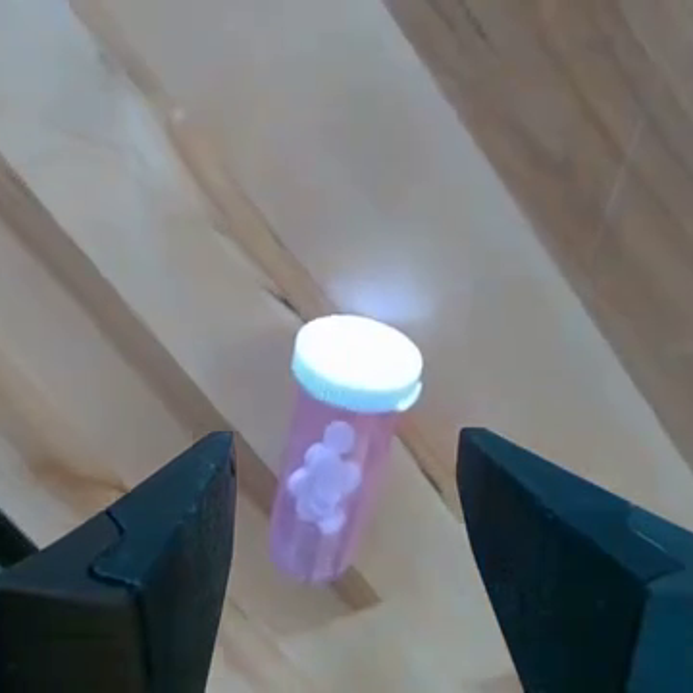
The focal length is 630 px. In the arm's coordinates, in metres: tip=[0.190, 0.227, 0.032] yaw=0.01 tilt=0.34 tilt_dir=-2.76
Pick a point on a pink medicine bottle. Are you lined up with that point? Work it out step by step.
Pink medicine bottle: at (355, 357)
Where the gripper would land: (383, 391)
Error right in the image ≈ -0.007 m
Error up in the image ≈ 0.004 m
Image right, in the arm's axes = (cos(yaw), sin(yaw)) = (cos(0.01), sin(0.01)) = (1.000, 0.010)
Image up, in the arm's axes = (-sin(yaw), cos(yaw)) = (-0.010, 1.000)
Move = error right × image right + error up × image up = -0.007 × (1.000, 0.010) + 0.004 × (-0.010, 1.000) = (-0.007, 0.004) m
New position = tip + move = (0.190, 0.227) + (-0.007, 0.004) = (0.183, 0.231) m
Distance to move = √((-0.007)² + 0.004²) = 0.008 m
Lined up (within 0.02 m)? 0.008 < 0.02, so yes
